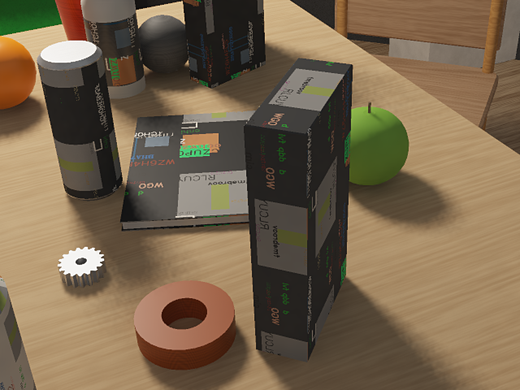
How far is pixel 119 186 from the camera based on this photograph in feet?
2.287

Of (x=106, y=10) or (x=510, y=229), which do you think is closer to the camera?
(x=510, y=229)

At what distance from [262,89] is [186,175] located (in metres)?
0.202

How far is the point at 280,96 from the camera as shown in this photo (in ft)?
1.498

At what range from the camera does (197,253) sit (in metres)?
0.619

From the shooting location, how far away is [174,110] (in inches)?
32.56

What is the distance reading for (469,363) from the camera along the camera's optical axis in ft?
1.675

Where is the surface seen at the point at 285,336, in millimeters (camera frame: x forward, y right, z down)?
(510, 17, 94)

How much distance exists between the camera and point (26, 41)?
100.3cm

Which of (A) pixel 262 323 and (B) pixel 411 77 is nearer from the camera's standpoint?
(A) pixel 262 323

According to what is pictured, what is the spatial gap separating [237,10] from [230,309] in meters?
0.422

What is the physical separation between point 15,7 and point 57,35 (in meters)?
1.378

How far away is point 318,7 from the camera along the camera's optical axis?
3.248 m

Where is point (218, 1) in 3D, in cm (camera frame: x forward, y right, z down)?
(82.3, -4.4, -20.8)

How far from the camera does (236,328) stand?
21.50 inches

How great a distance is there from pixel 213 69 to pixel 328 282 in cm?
39.1
